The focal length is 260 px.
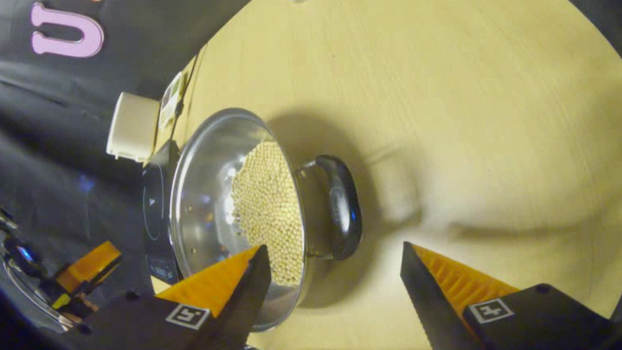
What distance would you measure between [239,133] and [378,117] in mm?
160

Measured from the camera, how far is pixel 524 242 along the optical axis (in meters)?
0.137

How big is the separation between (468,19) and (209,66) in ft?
1.847

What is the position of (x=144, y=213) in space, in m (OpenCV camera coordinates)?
(-0.449, 0.133, 0.590)

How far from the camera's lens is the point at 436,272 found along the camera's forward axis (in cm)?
10.7

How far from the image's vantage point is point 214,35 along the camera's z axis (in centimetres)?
56.6

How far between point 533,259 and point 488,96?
0.153 metres

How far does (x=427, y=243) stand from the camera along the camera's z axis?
0.190m

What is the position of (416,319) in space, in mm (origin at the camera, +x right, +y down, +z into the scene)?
(88, 150, 183)

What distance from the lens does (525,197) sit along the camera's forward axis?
14.0cm

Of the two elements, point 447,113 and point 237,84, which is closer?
point 447,113

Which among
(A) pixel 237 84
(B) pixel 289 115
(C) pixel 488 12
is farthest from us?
(A) pixel 237 84

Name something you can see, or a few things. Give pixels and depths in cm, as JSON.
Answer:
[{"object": "pot", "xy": [211, 208], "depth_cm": 36.3}]

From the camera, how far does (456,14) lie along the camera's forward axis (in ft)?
0.580

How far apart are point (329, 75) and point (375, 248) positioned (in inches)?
8.65

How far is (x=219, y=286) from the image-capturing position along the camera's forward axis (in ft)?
0.345

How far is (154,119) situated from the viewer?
2.530 feet

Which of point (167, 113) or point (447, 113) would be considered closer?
point (447, 113)
